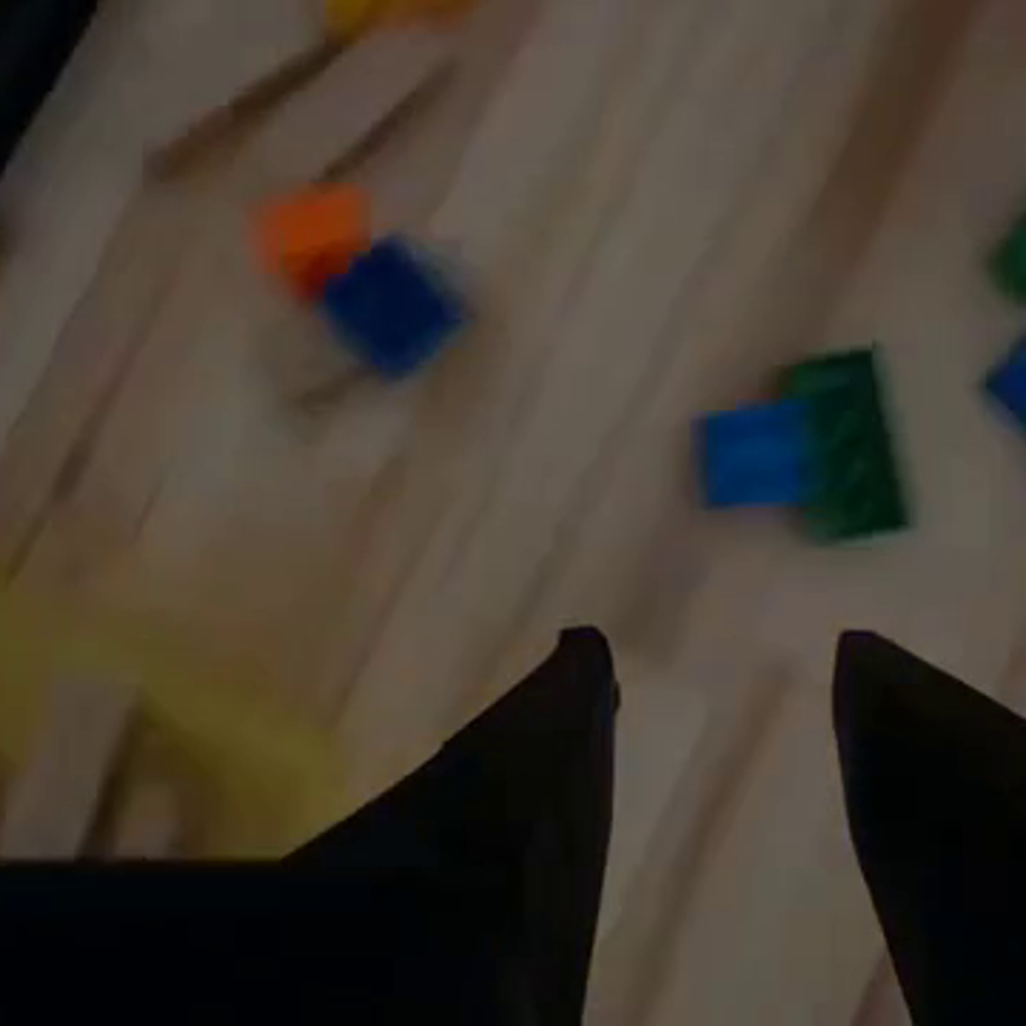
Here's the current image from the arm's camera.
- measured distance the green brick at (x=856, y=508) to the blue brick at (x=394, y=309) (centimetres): 16.0
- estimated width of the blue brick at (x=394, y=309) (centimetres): 3.5
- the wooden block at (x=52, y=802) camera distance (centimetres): 28.1
